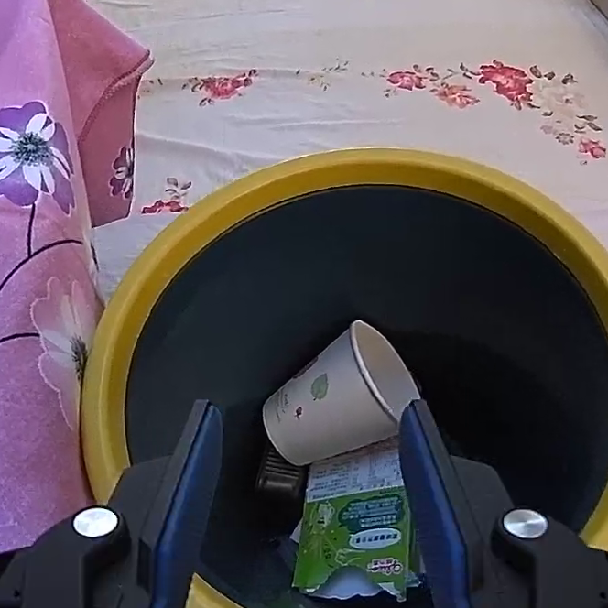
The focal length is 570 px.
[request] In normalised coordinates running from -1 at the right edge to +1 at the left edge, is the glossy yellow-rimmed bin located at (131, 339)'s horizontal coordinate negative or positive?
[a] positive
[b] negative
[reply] a
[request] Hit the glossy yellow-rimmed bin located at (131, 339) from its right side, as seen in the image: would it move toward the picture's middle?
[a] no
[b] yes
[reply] a
